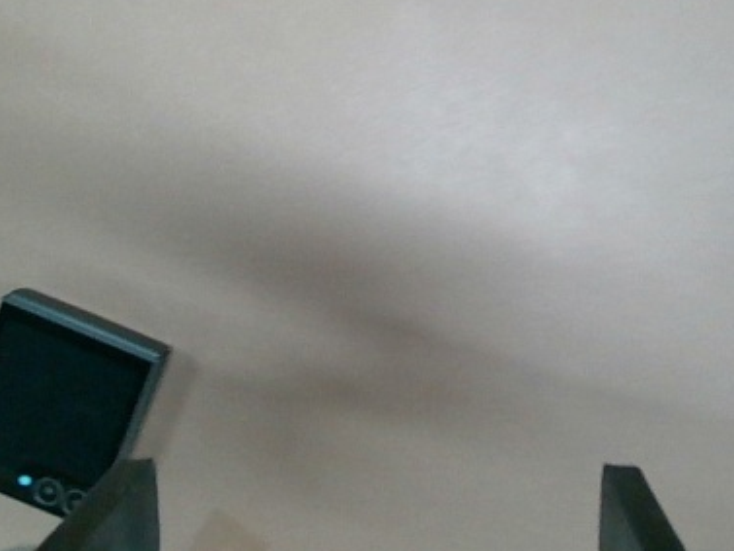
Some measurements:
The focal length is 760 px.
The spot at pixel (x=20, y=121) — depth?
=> Maybe 34.2 cm.
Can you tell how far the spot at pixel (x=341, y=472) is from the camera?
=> The spot at pixel (x=341, y=472) sits about 34.8 cm away.
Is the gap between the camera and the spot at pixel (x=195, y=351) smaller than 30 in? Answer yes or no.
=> yes
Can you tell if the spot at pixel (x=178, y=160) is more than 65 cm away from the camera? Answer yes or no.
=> no
